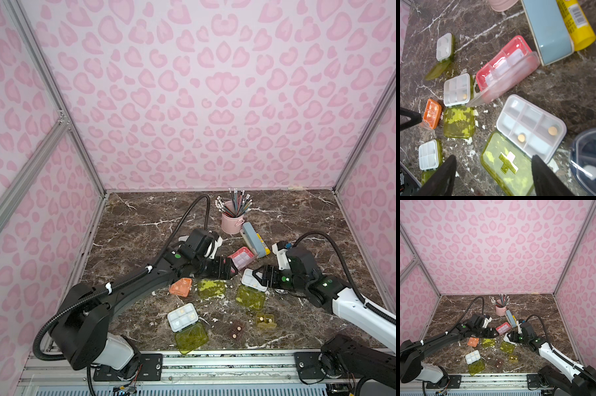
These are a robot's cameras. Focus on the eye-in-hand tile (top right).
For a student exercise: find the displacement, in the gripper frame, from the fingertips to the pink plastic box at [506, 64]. Right 2.5 cm, then up 4.9 cm, then forward 15.1 cm.
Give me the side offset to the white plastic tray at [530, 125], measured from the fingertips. Right 5.5 cm.
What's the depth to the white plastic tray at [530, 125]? 16.3 cm.
